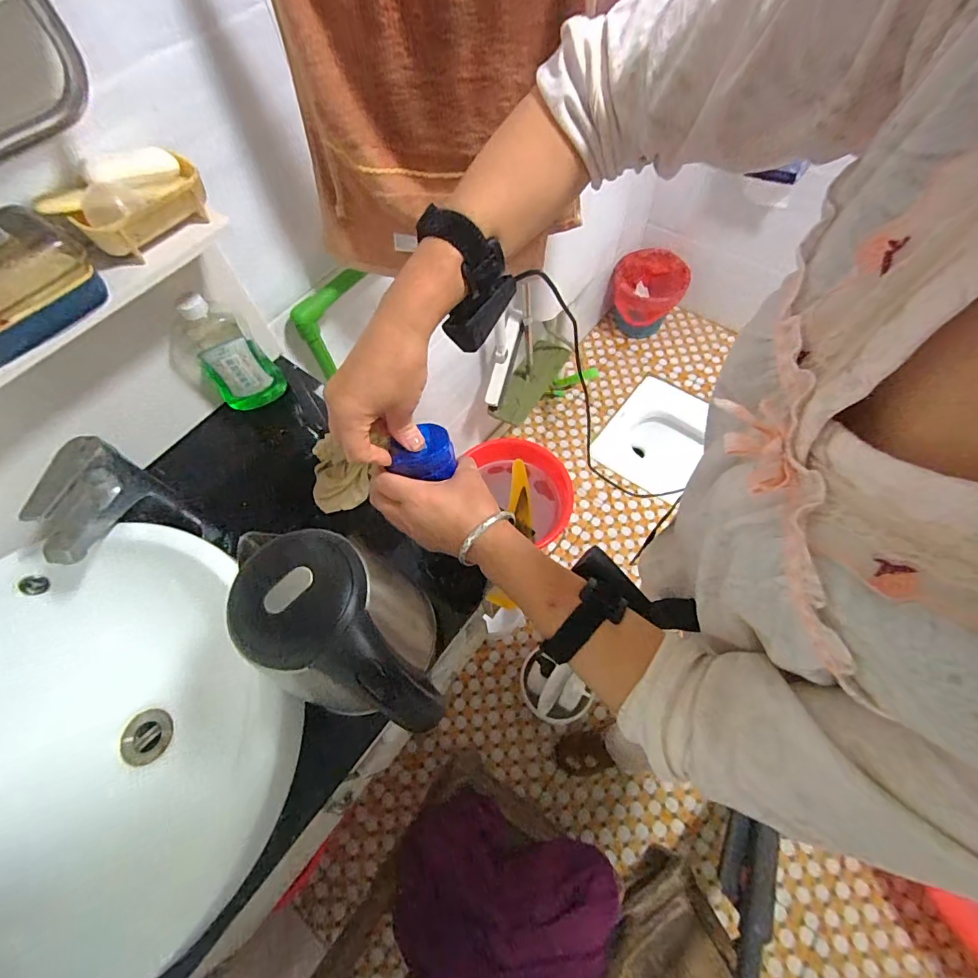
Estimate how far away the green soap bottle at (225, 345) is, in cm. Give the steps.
Opposite edges: (182, 299), (266, 406)
Physical span ~ 18.2 cm
Apparent span = sqrt((266 - 182)**2 + (406 - 299)**2) = 136 px
Focal length ~ 470 px
Distance = focal length * physical span / apparent span = 470 * 18.2 / 136 = 62.9 cm
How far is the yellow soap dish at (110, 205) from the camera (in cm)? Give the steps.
Opposite edges: (33, 204), (208, 220)
Physical span ~ 17.4 cm
Apparent span = sqrt((208 - 33)**2 + (220 - 204)**2) = 176 px
Distance = focal length * physical span / apparent span = 470 * 17.4 / 176 = 46.5 cm
